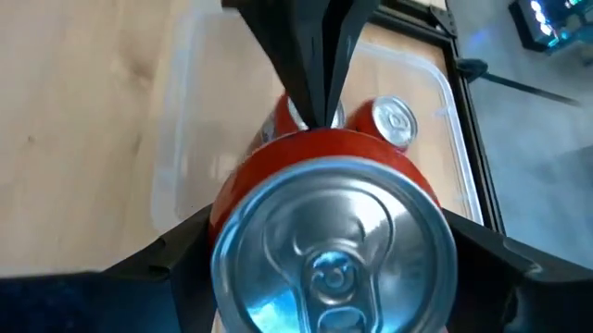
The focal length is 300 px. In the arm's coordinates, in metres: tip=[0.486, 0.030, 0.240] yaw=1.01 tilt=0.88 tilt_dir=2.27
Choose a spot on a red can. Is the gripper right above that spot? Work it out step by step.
Red can: at (331, 232)
Going straight down, the gripper lands at: (324, 217)
Error right in the picture ≈ -0.011 m (measured in the arm's xy plane; from this camera angle, the point appears right of the landing spot)
Error up in the picture ≈ -0.013 m
Picture right, in the arm's axes = (cos(yaw), sin(yaw)) = (cos(1.01), sin(1.01)) = (0.532, 0.847)
Picture up, in the arm's axes = (-sin(yaw), cos(yaw)) = (-0.847, 0.532)
Move = error right · picture right + error up · picture up = -0.011 · (0.532, 0.847) + (-0.013) · (-0.847, 0.532) = (0.005, -0.016) m
New position = tip + move = (0.486, 0.030) + (0.005, -0.016) = (0.491, 0.014) m
Distance to move = √(0.005² + (-0.016)²) = 0.017 m
Lined up (within 0.02 m)? 0.017 < 0.02, so yes
